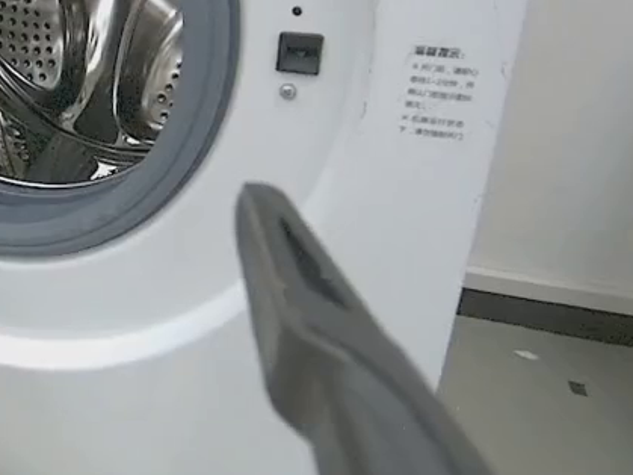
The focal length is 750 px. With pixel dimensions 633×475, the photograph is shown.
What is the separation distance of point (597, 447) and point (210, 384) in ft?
1.76

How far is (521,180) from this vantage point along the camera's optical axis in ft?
3.13

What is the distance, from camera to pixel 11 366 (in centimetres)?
51.0

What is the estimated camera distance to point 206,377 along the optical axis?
49.2cm

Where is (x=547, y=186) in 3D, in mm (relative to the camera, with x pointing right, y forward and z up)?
(249, 954, 61)

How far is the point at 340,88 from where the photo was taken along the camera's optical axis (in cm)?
40.7

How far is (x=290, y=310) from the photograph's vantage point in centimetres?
8.8

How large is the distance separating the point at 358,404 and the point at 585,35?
0.86 meters

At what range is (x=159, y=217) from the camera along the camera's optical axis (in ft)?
1.51

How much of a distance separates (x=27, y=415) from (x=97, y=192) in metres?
0.19

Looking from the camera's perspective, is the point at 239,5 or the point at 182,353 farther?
the point at 182,353

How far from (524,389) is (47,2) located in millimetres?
688

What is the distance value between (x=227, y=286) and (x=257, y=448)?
0.12m

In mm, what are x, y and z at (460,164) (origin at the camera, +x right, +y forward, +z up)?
(68, 405, 37)

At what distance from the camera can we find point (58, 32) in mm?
780

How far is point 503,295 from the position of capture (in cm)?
102.5

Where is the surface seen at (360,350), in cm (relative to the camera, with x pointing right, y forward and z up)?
(0.4, 8.4, -1.2)

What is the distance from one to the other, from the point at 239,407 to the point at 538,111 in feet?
1.83

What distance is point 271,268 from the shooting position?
0.309ft
